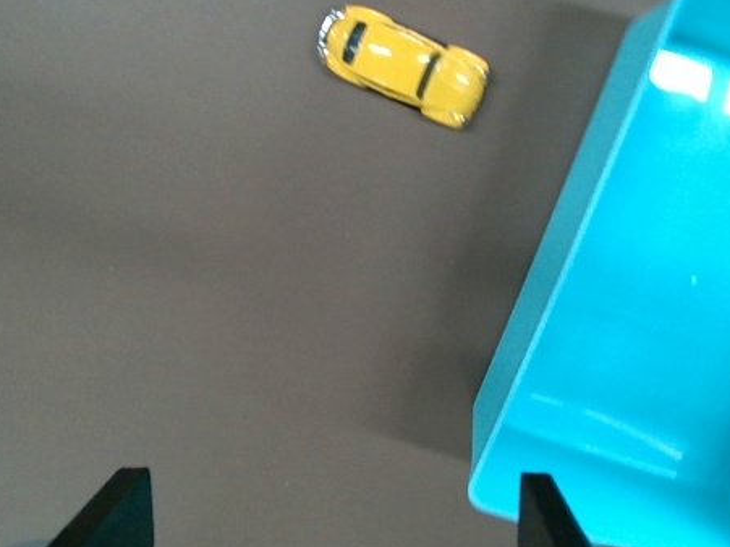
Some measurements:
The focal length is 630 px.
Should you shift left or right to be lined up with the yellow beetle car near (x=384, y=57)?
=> Right.
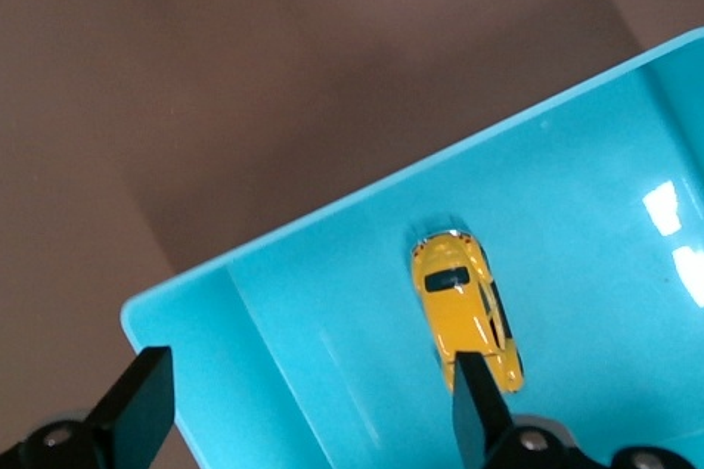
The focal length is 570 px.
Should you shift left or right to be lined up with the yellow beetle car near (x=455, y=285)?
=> Right.
